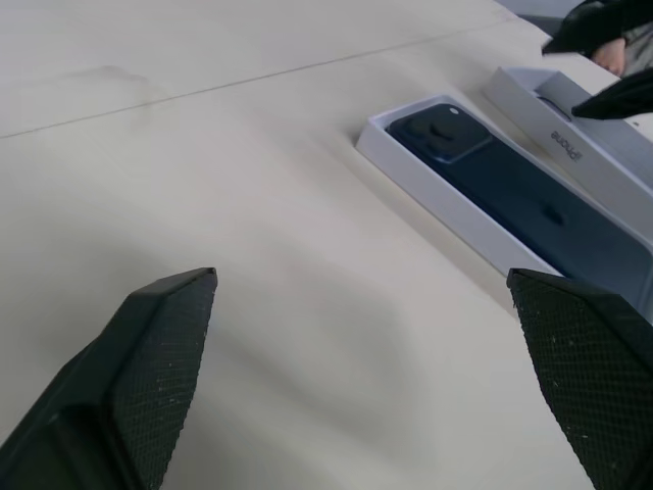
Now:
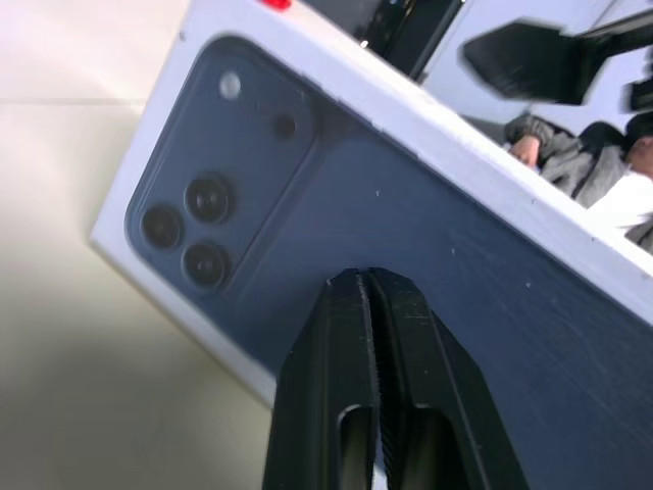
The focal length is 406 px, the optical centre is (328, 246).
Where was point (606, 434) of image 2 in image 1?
out of view
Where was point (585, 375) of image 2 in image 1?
out of view
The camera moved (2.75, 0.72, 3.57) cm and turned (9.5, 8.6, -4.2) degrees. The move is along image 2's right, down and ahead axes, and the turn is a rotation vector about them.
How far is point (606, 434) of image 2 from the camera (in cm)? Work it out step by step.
Match in image 1: out of view, so can't triangulate
Depth by eye ~ 9.5 cm
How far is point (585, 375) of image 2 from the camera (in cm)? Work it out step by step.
Match in image 1: out of view, so can't triangulate
Depth by eye ~ 9.4 cm
